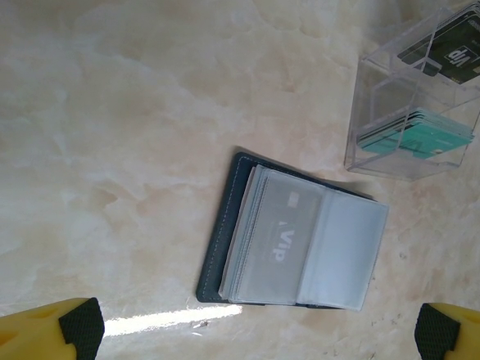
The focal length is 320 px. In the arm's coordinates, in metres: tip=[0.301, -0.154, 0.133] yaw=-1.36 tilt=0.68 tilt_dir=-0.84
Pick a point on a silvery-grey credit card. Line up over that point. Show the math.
Silvery-grey credit card: pixel (283, 241)
Where the gripper would land: (143, 234)
Error right in the image: about 0.096 m
Error up in the image: about -0.016 m
Image right, in the arm's axes = (cos(yaw), sin(yaw)) = (cos(-1.36), sin(-1.36)) = (0.209, -0.978)
Image up, in the arm's axes = (-sin(yaw), cos(yaw)) = (0.978, 0.209)
Move = error right * image right + error up * image up = 0.096 * (0.209, -0.978) + (-0.016) * (0.978, 0.209) = (0.004, -0.097) m
Target = tip + move = (0.301, -0.154) + (0.004, -0.097) = (0.305, -0.251) m
Distance to move = sqrt(0.004^2 + (-0.097)^2) = 0.097 m
Lined up before moving (within 0.02 m)? 0.097 >= 0.02, so no
